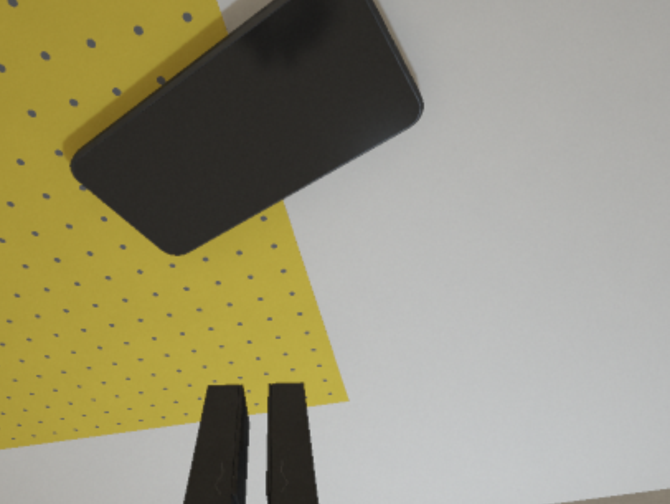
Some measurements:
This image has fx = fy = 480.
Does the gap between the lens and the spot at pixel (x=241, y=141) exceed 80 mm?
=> yes
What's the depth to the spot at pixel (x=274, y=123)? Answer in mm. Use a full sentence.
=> The spot at pixel (x=274, y=123) is at a depth of 195 mm.
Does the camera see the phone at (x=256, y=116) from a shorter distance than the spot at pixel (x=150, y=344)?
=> yes
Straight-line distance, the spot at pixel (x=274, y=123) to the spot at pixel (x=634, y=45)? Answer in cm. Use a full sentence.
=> distance from the spot at pixel (x=274, y=123) to the spot at pixel (x=634, y=45) is roughly 14.2 cm
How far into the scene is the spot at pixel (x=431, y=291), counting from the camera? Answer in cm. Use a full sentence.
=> Seen from the camera, the spot at pixel (x=431, y=291) lies at a depth of 28.5 cm.
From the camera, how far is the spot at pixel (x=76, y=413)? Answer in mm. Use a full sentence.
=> Relative to the camera, the spot at pixel (x=76, y=413) sits at a depth of 355 mm.
